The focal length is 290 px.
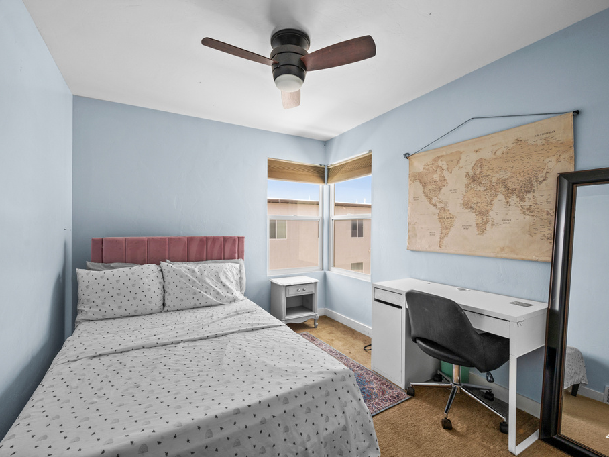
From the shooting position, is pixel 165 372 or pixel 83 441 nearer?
pixel 83 441

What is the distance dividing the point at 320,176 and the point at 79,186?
2.91 meters

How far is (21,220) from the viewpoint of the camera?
5.16 feet

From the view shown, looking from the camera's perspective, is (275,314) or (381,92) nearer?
(381,92)

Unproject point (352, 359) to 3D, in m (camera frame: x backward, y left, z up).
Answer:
(-2.87, -0.47, -1.30)

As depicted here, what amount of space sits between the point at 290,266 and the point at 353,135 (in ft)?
6.47

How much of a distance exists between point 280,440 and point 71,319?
2.54 metres

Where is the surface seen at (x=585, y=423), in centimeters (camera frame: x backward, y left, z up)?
(-169, -158, -110)

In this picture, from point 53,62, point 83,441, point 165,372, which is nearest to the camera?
point 83,441

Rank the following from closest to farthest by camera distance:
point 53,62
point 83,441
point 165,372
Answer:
point 83,441, point 165,372, point 53,62

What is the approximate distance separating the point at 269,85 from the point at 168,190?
1.59 m

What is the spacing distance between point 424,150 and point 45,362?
357cm

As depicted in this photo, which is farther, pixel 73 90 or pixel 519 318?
pixel 73 90

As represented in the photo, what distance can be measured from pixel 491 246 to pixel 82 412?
269cm

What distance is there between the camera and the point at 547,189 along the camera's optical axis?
1.98 metres

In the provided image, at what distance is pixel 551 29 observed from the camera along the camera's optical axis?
1.93 m

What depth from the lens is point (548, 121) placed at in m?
2.00

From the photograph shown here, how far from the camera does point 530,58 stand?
2095 mm

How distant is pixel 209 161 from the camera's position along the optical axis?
339 cm

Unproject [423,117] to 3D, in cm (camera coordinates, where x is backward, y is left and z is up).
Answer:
(-284, -115, 107)

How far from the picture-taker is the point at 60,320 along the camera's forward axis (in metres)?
2.34

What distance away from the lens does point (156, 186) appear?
3082 millimetres

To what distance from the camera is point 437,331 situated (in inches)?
78.1
